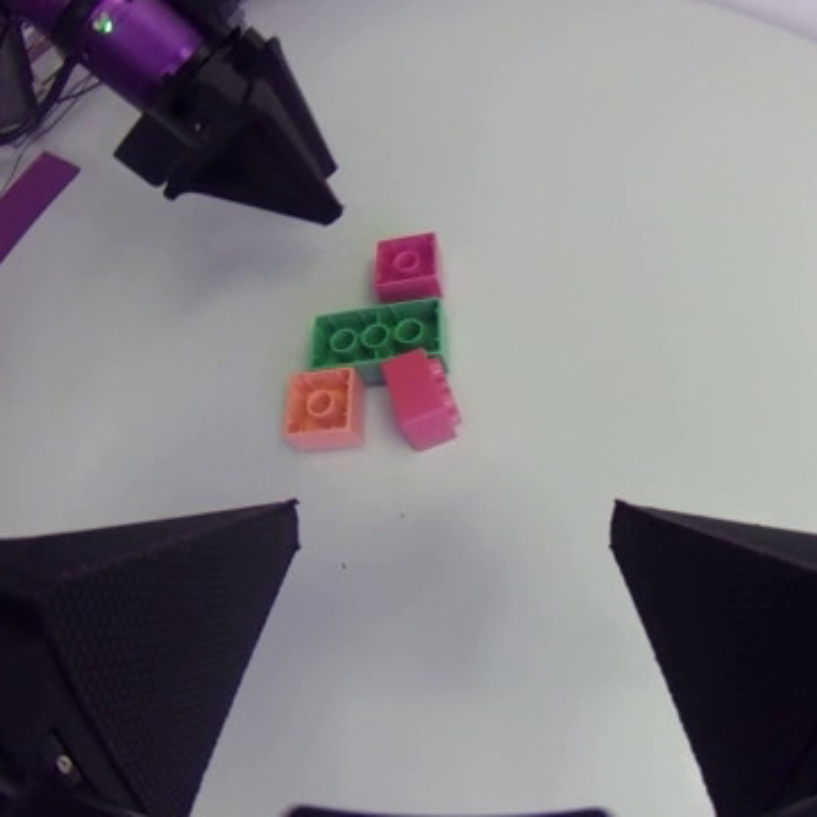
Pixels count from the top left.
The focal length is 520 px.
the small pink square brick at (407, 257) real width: 33 millimeters
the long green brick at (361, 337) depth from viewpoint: 255 millimeters
